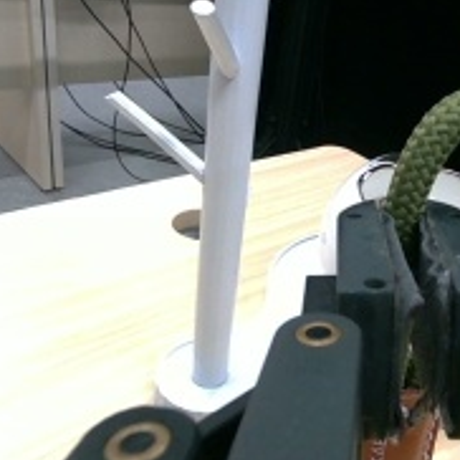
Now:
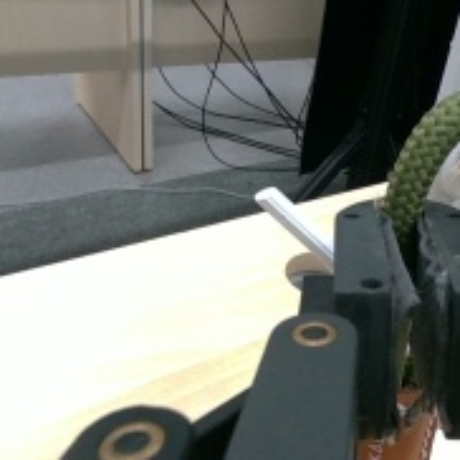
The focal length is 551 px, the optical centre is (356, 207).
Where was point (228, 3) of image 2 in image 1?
[133, 21]
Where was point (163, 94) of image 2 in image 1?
[71, 114]
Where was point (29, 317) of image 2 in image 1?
out of view
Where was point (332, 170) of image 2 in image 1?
hidden
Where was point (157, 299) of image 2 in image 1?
[56, 245]
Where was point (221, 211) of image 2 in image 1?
hidden
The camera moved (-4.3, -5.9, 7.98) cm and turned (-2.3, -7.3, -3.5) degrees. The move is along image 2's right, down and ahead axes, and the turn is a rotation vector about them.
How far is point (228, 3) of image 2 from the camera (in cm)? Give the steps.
Same point in image 1: (133, 21)
Lens distortion: small
Corrected for the turn = (133, 21) rotated by (2.3, 7.3, 3.5) degrees = (220, -7)
Shift in y = -7 - 3 = -10 px
Pixels from centre = -7 - 207 = -214 px
Depth = (focal length × move down - pixels from centre × move ahead) / shift = (551 × (-5.9) - (-214) × 7.98) / (-10) = (-3250.9 - (-1707.72)) / (-10) = -1543.18 / (-10) = 154.3 cm
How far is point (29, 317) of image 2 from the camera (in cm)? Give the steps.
Same point in image 1: out of view, so can't triangulate
Depth ≈ 31.7 cm
